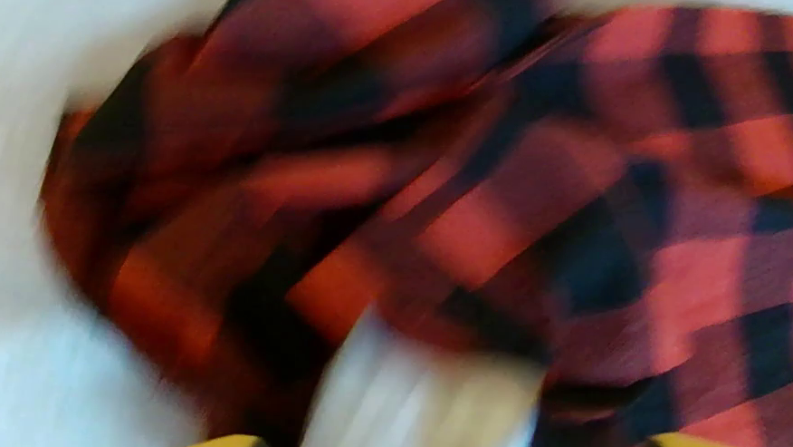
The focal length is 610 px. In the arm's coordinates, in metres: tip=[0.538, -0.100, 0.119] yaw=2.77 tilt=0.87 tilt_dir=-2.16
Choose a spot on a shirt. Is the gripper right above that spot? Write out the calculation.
Shirt: at (675, 216)
Where the gripper would land: (329, 403)
Offset right in the picture ≈ 0.140 m
Offset up in the picture ≈ 0.070 m
Picture right, in the arm's axes = (cos(yaw), sin(yaw)) = (cos(2.77), sin(2.77)) = (-0.932, 0.363)
Picture up, in the arm's axes = (-sin(yaw), cos(yaw)) = (-0.363, -0.932)
Move = offset right × picture right + offset up × picture up = 0.140 × (-0.932, 0.363) + 0.070 × (-0.363, -0.932) = (-0.156, -0.014) m
Target = tip + move = (0.538, -0.100) + (-0.156, -0.014) = (0.382, -0.114) m
Length of the move = √((-0.156)² + (-0.014)²) = 0.157 m
Lined up (within 0.02 m)? 0.157 ≥ 0.02, so no
